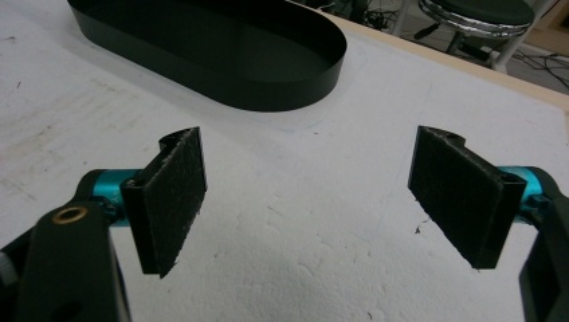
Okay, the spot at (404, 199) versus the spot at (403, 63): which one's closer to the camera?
Measured from the camera, the closer of the spot at (404, 199) and the spot at (403, 63) is the spot at (404, 199).
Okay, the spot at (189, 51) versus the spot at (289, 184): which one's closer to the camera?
Measured from the camera, the closer of the spot at (189, 51) and the spot at (289, 184) is the spot at (289, 184).
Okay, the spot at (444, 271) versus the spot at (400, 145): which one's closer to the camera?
Measured from the camera, the closer of the spot at (444, 271) and the spot at (400, 145) is the spot at (444, 271).
